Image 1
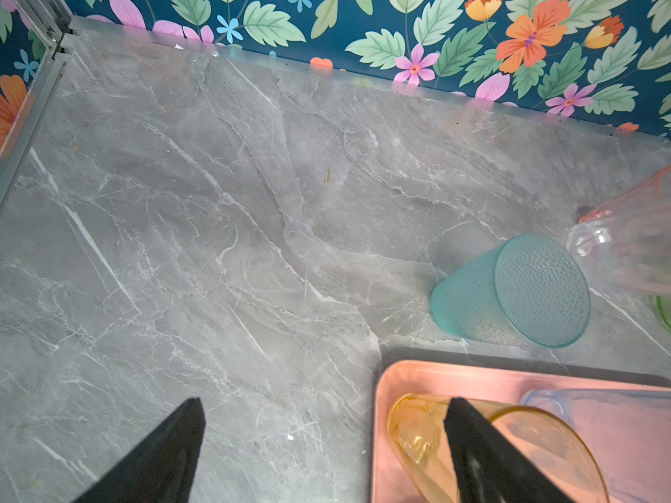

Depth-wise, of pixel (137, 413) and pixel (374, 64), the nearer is pixel (137, 413).
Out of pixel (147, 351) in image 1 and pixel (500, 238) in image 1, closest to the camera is pixel (147, 351) in image 1.
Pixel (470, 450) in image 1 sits 7.8 centimetres from the camera.
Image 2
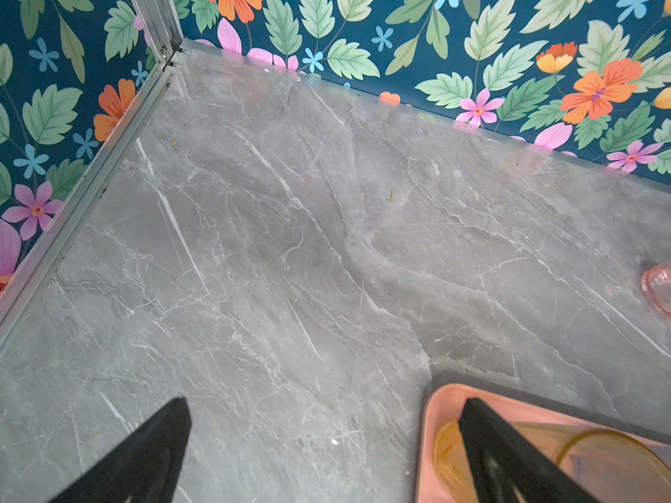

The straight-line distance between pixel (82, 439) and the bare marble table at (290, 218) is 26.1 centimetres.
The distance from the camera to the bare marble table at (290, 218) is 32.7 centimetres.
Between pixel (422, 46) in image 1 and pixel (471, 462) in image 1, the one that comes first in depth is pixel (471, 462) in image 1.
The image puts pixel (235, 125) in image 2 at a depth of 36.3 centimetres.
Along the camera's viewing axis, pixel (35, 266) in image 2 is 30.6 centimetres out.
